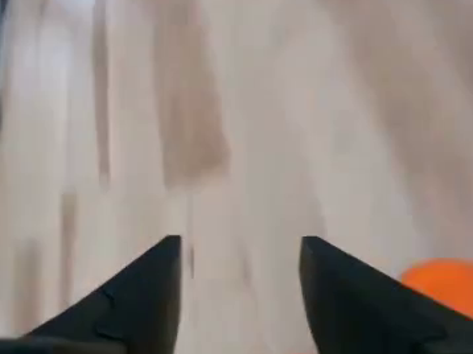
Lining up with the orange fruit at 448,279 — what's the left/right and up/down move for the gripper, in millimetres?
Answer: Move 83 millimeters to the right and 37 millimeters down.
In the direction the gripper is pointing, how far off is the orange fruit at 448,279, in millimetres?
Answer: 44 millimeters ahead.
